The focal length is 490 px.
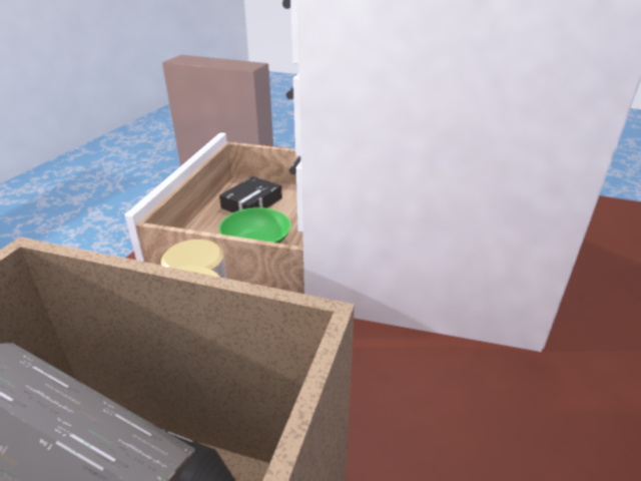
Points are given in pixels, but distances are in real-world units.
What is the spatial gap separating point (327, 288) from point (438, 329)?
0.504 feet

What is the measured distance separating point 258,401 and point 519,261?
324mm

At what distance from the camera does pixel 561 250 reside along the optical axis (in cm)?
52.4

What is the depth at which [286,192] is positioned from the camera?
0.922m

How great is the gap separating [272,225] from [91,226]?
205.7 cm

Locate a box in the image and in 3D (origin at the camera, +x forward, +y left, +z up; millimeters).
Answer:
(250,194), at (857, 123, 80)

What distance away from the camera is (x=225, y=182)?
37.47 inches

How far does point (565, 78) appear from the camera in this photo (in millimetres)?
434

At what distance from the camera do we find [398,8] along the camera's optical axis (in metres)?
0.438

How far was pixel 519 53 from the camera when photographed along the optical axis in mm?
432

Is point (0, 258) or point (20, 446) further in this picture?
point (0, 258)

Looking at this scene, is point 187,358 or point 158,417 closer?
point 187,358

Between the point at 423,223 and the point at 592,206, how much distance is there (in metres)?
0.170

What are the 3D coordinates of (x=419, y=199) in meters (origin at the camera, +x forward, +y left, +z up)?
(0.536, -0.109, 0.045)

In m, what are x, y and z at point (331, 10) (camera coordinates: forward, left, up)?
(0.453, -0.010, 0.215)

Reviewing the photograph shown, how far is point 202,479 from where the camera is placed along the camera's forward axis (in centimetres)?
35.8

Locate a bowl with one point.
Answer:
(256, 224)

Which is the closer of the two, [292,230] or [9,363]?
[9,363]

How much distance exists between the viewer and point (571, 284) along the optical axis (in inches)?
28.21
